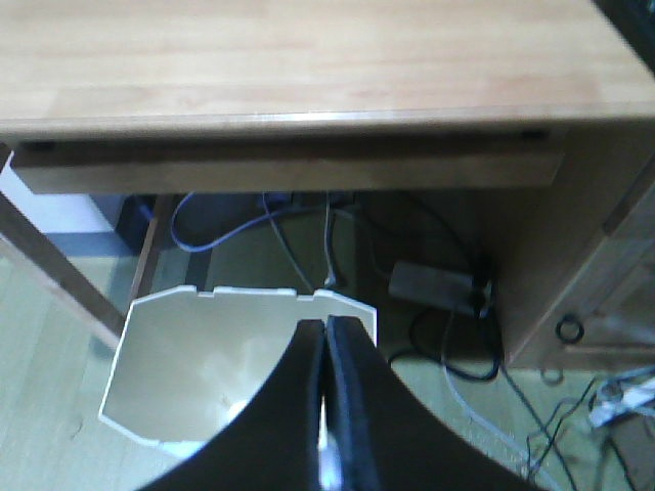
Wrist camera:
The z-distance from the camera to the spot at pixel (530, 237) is 88 cm.
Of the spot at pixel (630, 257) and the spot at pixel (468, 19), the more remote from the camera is the spot at pixel (630, 257).
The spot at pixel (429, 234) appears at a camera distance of 127 cm.
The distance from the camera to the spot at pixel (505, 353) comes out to 105 cm.
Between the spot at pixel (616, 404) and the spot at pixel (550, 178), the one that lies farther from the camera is the spot at pixel (616, 404).
